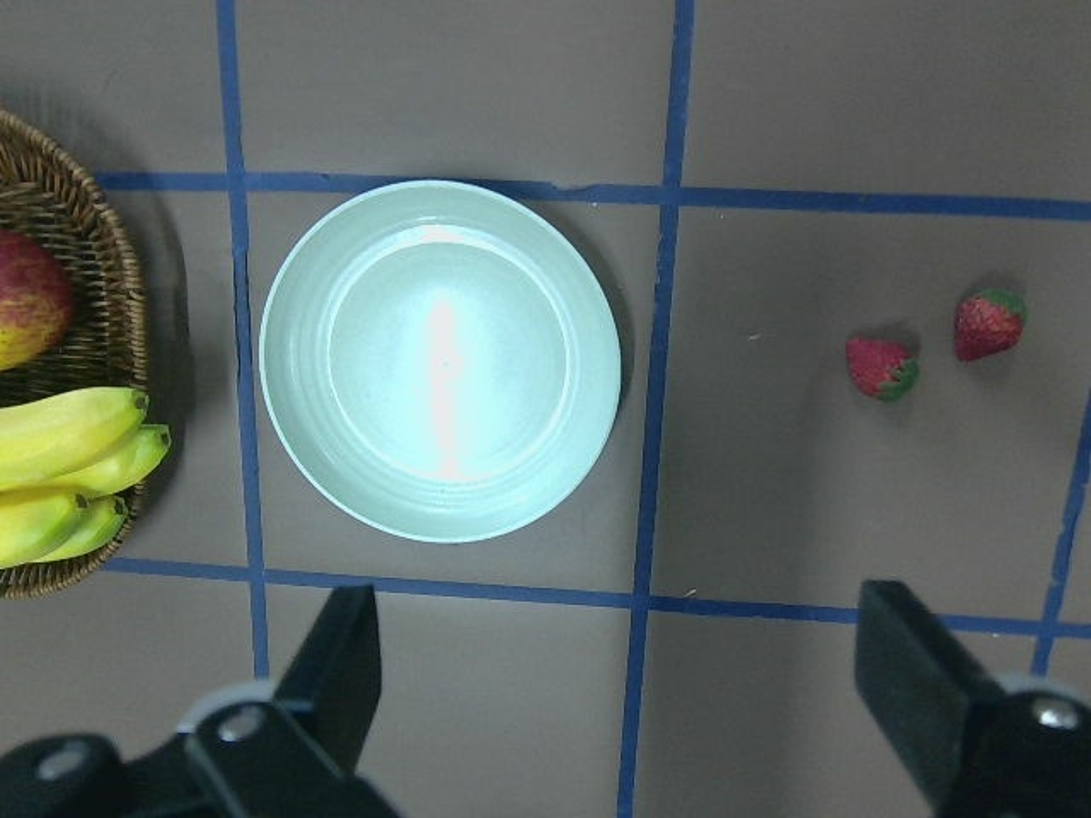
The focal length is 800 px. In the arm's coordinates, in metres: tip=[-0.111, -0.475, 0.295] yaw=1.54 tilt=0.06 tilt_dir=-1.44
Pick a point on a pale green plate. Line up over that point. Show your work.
Pale green plate: at (437, 348)
Going straight down, the gripper lands at: (620, 368)
Offset right in the picture ~ -0.102 m
Offset up in the picture ~ 0.009 m
Picture right, in the arm's axes = (cos(yaw), sin(yaw)) = (cos(1.54), sin(1.54)) = (0.031, 1.000)
Picture up, in the arm's axes = (-sin(yaw), cos(yaw)) = (-1.000, 0.031)
Move = offset right * picture right + offset up * picture up = -0.102 * (0.031, 1.000) + 0.009 * (-1.000, 0.031) = (-0.012, -0.102) m
Goal = tip + move = (-0.111, -0.475) + (-0.012, -0.102) = (-0.123, -0.577) m
Distance to move = sqrt((-0.012)**2 + (-0.102)**2) = 0.103 m
Lined up already (within 0.02 m)? 0.103 >= 0.02, so no
